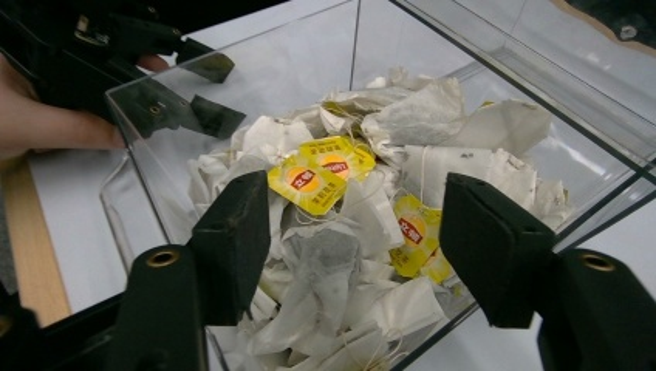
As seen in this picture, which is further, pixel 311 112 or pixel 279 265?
pixel 311 112

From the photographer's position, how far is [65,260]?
19.7 centimetres

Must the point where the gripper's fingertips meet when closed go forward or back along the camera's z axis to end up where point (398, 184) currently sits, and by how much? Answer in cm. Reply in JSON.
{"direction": "forward", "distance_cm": 5.5}

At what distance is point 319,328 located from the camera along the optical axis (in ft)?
0.384

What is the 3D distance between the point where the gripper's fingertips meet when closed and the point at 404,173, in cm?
6.1

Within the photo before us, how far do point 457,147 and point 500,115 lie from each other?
2.2 centimetres

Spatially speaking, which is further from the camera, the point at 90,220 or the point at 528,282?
the point at 90,220

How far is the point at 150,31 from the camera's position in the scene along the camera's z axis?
23.1cm

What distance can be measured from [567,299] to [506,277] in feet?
0.039

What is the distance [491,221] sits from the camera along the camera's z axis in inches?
3.04

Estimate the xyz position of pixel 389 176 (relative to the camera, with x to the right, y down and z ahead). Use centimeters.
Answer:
(3.1, -0.4, 17.0)

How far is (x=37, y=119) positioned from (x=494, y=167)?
0.245 meters

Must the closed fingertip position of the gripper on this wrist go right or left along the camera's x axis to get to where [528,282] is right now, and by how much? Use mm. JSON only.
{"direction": "right", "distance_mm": 35}

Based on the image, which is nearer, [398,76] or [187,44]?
[398,76]

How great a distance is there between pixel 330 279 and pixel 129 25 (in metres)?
0.214

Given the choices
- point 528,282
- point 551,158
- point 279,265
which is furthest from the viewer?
point 551,158

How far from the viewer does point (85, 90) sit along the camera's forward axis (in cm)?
18.8

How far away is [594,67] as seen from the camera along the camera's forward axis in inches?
11.15

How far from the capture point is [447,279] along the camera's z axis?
14.8 cm

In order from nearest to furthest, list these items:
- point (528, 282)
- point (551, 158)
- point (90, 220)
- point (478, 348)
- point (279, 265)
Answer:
point (528, 282) < point (279, 265) < point (478, 348) < point (90, 220) < point (551, 158)

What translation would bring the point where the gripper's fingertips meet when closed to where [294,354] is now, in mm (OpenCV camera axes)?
(-21, 54, 8)

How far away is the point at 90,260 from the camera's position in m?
0.198

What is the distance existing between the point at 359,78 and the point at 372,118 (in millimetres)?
53

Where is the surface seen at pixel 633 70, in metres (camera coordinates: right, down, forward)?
(0.249, -0.094, 0.272)

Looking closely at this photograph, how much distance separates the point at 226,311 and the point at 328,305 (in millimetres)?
50

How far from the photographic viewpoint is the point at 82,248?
0.202 m

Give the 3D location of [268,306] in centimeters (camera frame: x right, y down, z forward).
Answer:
(-2.3, 4.7, 12.9)
